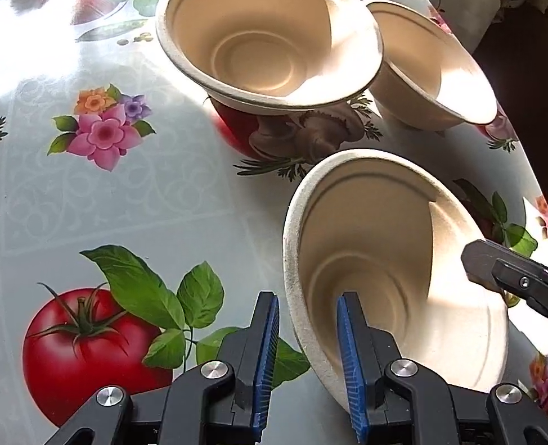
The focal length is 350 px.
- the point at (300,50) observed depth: 21.9 cm
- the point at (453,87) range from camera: 25.3 cm
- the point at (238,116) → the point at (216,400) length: 16.2 cm
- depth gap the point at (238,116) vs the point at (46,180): 5.2 cm
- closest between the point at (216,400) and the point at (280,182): the point at (216,400)
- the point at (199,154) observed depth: 17.9 cm
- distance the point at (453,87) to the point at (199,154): 22.2 cm
